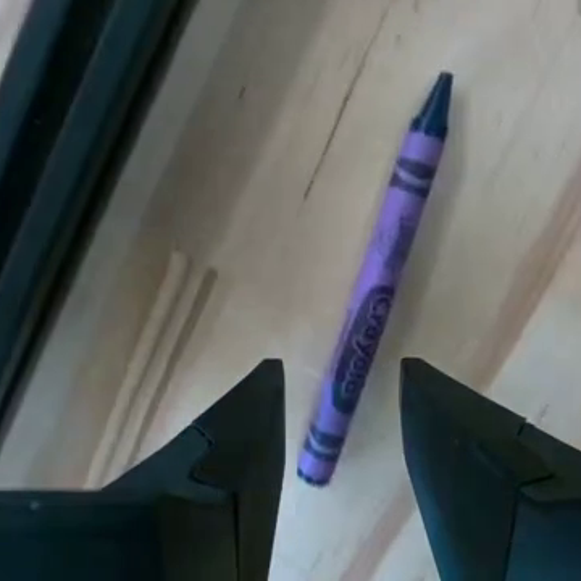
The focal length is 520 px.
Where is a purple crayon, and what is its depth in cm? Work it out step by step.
Pixel: (368, 307)
Edges: (311, 483), (446, 73)
Apparent span = √((446 − 311)² + (483 − 73)²) = 432 px
Actual span ≈ 9.3 cm
Distance from the camera = focal length × actual span ÷ apparent span = 520 × 9.3 ÷ 432 = 11.2 cm
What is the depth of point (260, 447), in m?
0.071
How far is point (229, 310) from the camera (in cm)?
11.4
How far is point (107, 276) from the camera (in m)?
0.113
